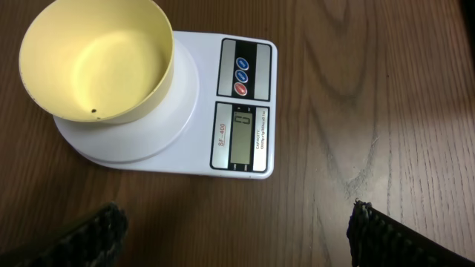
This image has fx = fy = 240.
the display at (241, 141) left/right from fingers: 0.3cm to the right
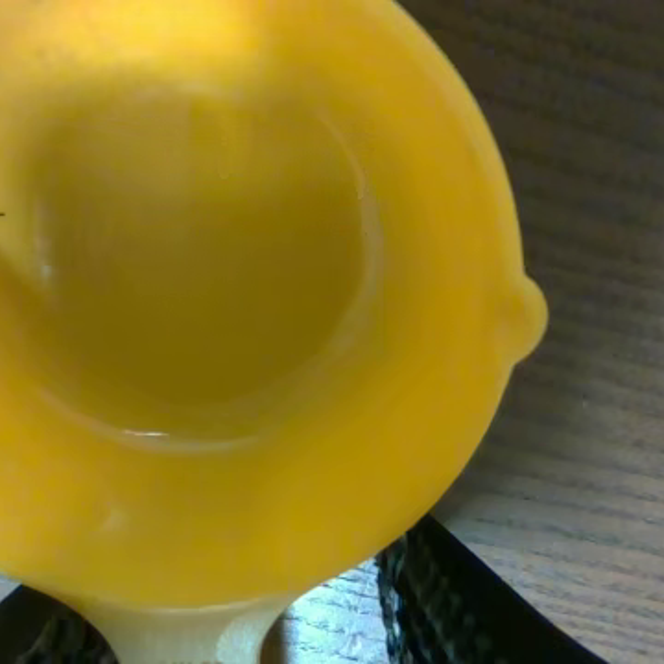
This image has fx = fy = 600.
the yellow scoop at (157, 316) left/right from fingers: 1.3cm to the left
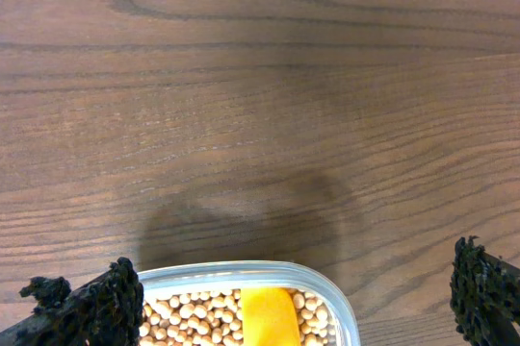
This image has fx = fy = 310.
the yellow scoop at (269, 313) left/right from fingers: 1.0cm to the left
